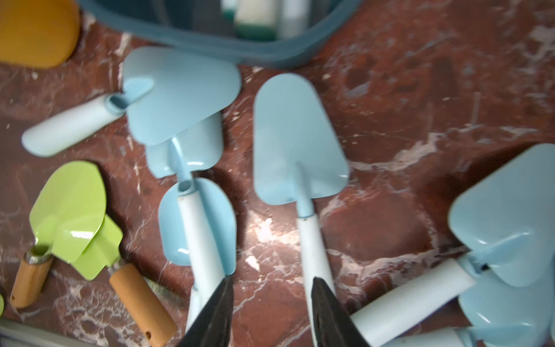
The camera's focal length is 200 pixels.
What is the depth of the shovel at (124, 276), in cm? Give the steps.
Real span ~ 12.2 cm
Edge pixels: (90, 241), (176, 328)
Span in the image = sqrt((176 - 90)**2 + (328 - 241)**2) = 122 px
Distance from the camera = focal length * real span / span in the image = 200 * 12.2 / 122 = 20.0 cm
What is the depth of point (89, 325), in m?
0.24
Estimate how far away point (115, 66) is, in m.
0.17
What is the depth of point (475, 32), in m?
0.13
